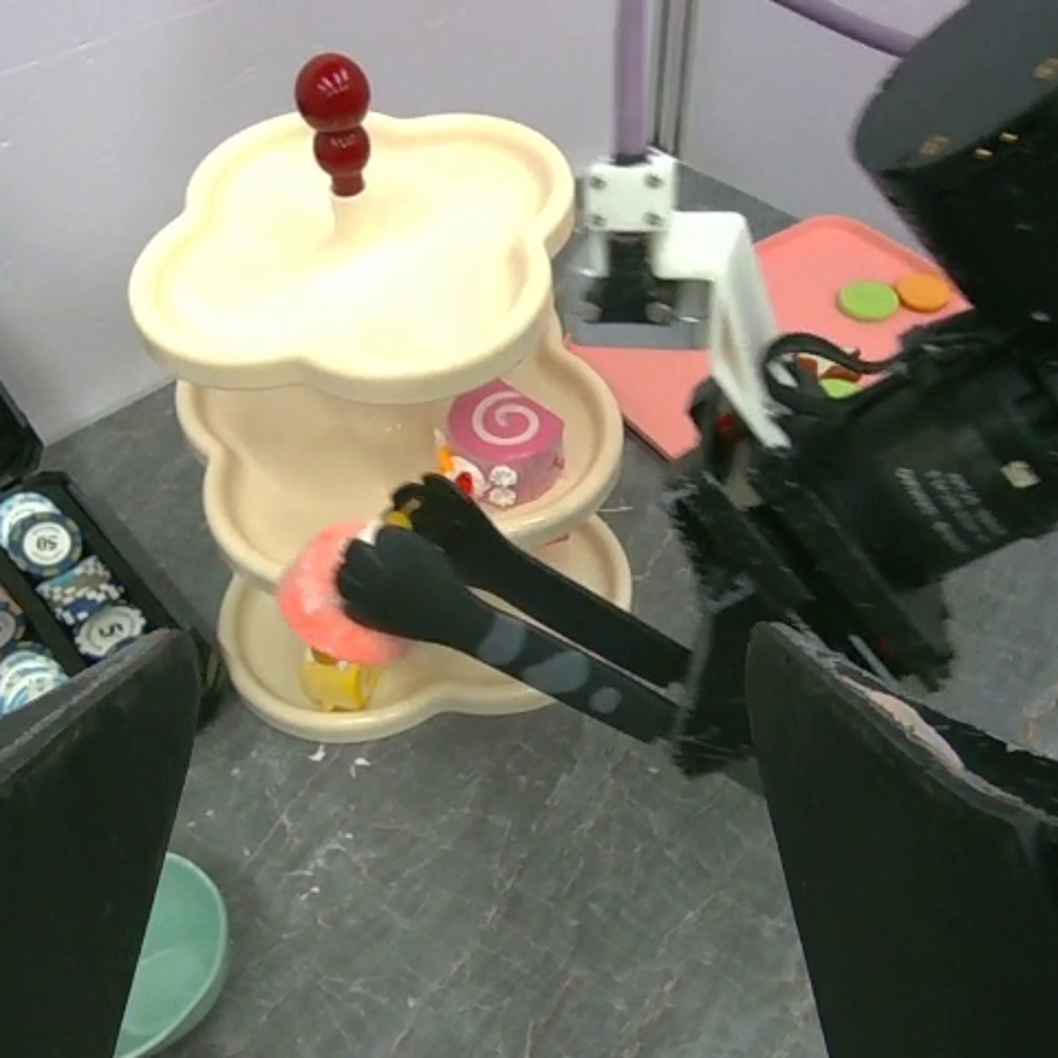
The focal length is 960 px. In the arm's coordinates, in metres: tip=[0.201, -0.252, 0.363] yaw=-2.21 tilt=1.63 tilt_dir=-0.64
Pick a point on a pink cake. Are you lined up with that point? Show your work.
Pink cake: at (501, 435)
Where the gripper would land if lowered straight down: below the picture
Gap right in the picture ~ 0.002 m
Gap up in the picture ~ 0.256 m
Picture right, in the arm's axes = (cos(yaw), sin(yaw)) = (cos(-2.21), sin(-2.21)) = (-0.597, -0.803)
Picture up, in the arm's axes = (-sin(yaw), cos(yaw)) = (0.803, -0.597)
Move = gap right * picture right + gap up * picture up = 0.002 * (-0.597, -0.803) + 0.256 * (0.803, -0.597) = (0.204, -0.154) m
Target = tip + move = (0.201, -0.252) + (0.204, -0.154) = (0.405, -0.406) m
Distance to move = sqrt(0.204**2 + (-0.154)**2) = 0.256 m
Lined up (within 0.02 m)? 0.256 >= 0.02, so no
